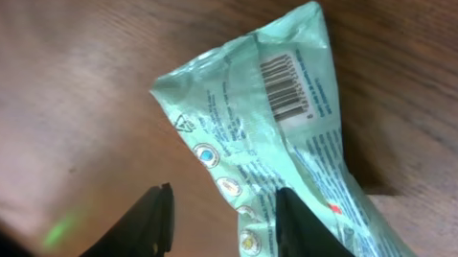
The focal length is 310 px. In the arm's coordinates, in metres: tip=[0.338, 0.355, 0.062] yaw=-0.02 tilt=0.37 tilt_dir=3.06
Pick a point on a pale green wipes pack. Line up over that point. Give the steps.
Pale green wipes pack: at (248, 100)
Spot straight below the gripper: (267, 110)
Error right in the picture ≈ 0.000 m
Error up in the picture ≈ 0.022 m
Picture right, in the arm's axes = (cos(yaw), sin(yaw)) = (cos(-0.02), sin(-0.02)) = (1.000, -0.020)
Picture up, in the arm's axes = (-sin(yaw), cos(yaw)) = (0.020, 1.000)
Move = error right × picture right + error up × picture up = 0.000 × (1.000, -0.020) + 0.022 × (0.020, 1.000) = (0.000, 0.022) m
Goal = tip + move = (0.338, 0.355) + (0.000, 0.022) = (0.338, 0.377) m
Distance to move = √(0.000² + 0.022²) = 0.022 m
Lined up to begin with (within 0.02 m)? 0.022 ≥ 0.02, so no
